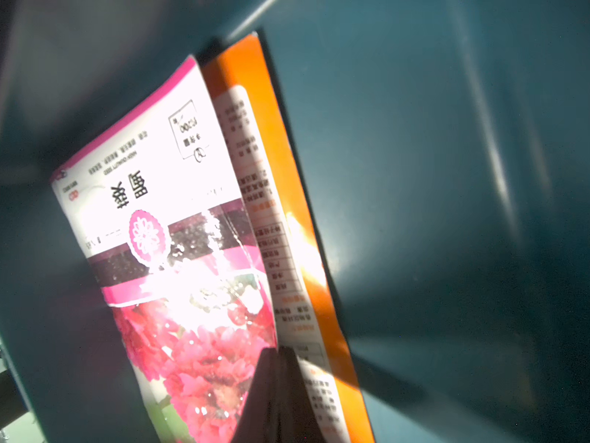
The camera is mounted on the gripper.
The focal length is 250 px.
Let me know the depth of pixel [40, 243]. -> About 10.1 cm from the camera.
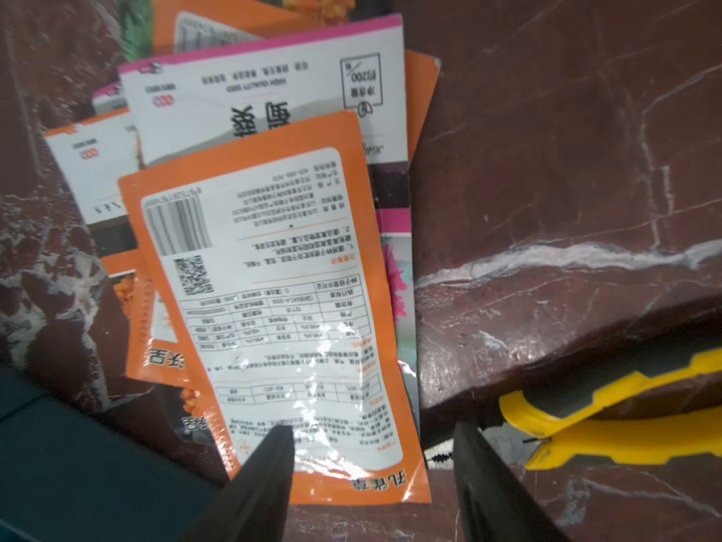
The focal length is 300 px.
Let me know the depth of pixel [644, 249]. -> About 11.9 cm from the camera.
